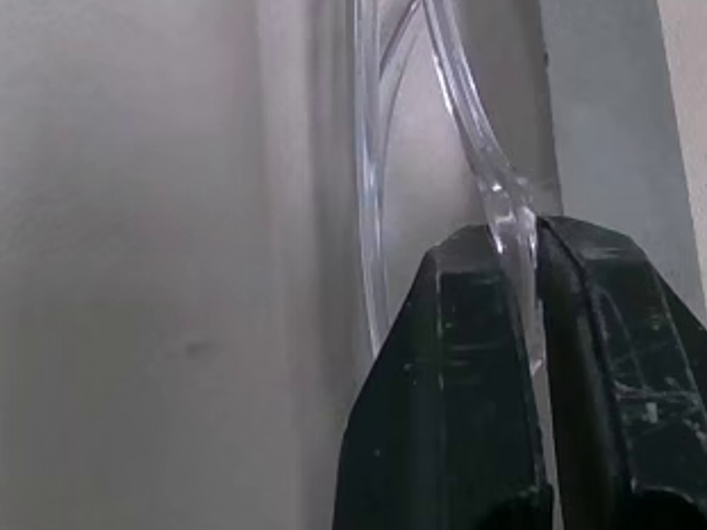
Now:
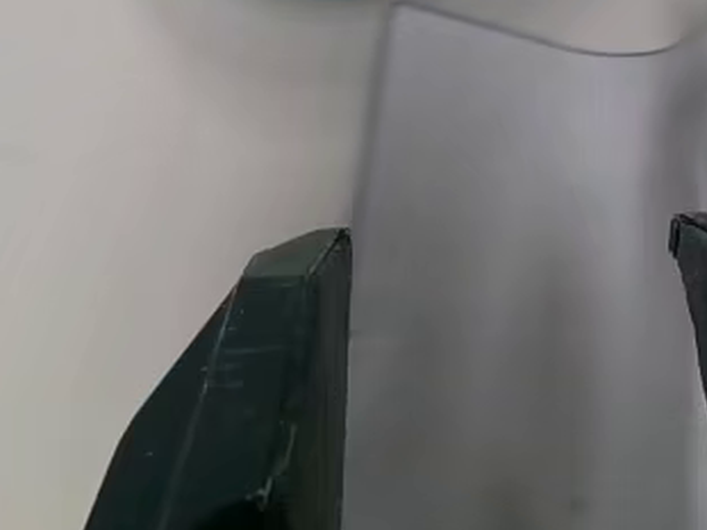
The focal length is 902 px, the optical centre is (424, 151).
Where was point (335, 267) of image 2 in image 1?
on the gripper
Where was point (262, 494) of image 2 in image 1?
on the gripper
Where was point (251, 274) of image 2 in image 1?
on the gripper
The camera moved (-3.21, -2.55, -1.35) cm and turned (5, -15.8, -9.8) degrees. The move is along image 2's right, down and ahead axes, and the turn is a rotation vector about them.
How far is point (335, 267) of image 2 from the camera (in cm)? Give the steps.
In image 1: it moves with the camera, so can't triangulate
Depth ~ 9.2 cm
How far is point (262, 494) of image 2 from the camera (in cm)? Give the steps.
In image 1: it moves with the camera, so can't triangulate
Depth ~ 6.1 cm
